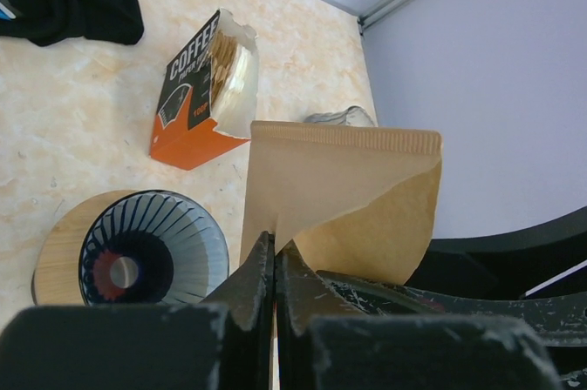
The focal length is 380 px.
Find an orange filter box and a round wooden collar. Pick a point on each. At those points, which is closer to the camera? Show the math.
Orange filter box: at (206, 108), depth ≈ 36.2 cm
Round wooden collar: at (55, 287), depth ≈ 23.7 cm
Depths: 23.7 < 36.2
Closer: round wooden collar
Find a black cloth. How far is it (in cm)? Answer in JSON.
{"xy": [64, 10], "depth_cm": 36.8}
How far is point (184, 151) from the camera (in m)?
0.423
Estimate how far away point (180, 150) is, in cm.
42.1
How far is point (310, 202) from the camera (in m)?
0.142
